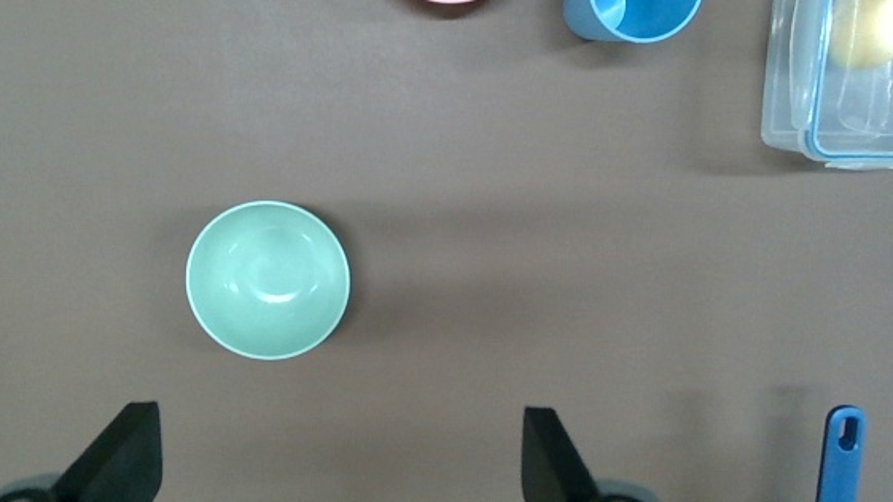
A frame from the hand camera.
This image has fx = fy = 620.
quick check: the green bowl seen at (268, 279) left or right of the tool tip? left
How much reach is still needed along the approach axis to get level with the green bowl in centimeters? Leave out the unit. 38.8
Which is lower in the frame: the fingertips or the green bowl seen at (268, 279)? the fingertips
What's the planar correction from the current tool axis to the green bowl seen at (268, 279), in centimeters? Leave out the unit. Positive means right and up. -9.3, -6.1
